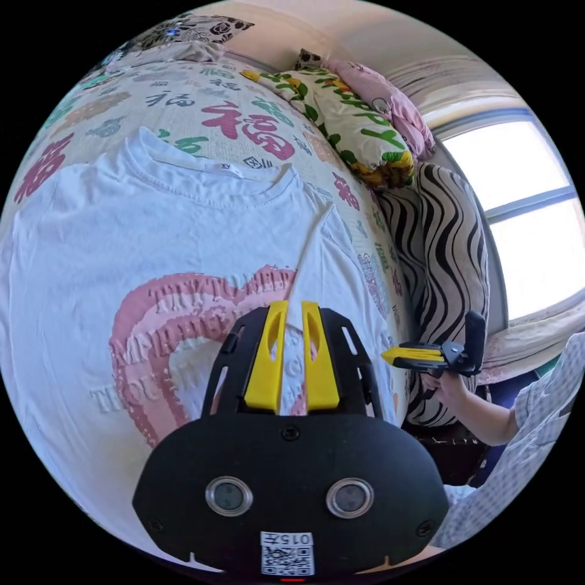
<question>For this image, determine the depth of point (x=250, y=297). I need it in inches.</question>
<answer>About 6.6 in.</answer>
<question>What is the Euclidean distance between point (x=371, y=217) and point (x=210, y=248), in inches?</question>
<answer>Approximately 23.3 in.</answer>
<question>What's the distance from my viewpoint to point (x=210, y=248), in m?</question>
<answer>0.149 m from the camera.</answer>
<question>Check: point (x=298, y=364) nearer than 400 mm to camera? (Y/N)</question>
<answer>Y</answer>
